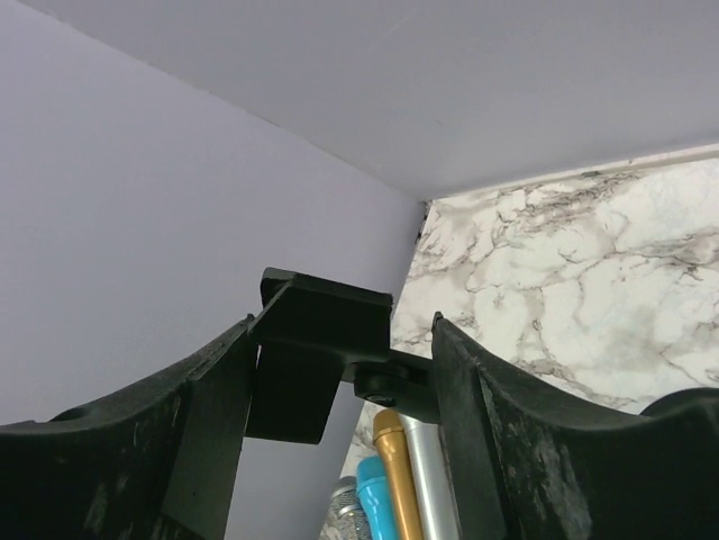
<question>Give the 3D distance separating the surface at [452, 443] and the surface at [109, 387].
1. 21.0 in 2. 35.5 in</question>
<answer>1</answer>
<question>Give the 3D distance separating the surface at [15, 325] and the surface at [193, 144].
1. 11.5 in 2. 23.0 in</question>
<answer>1</answer>
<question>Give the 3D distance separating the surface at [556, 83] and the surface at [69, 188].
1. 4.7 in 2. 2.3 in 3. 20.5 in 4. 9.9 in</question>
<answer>3</answer>
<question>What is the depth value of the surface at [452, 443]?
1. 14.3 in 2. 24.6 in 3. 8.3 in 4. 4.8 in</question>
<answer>4</answer>
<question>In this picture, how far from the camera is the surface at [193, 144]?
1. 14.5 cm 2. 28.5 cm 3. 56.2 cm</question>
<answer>3</answer>
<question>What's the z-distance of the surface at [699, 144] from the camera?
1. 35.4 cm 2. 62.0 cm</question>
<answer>1</answer>
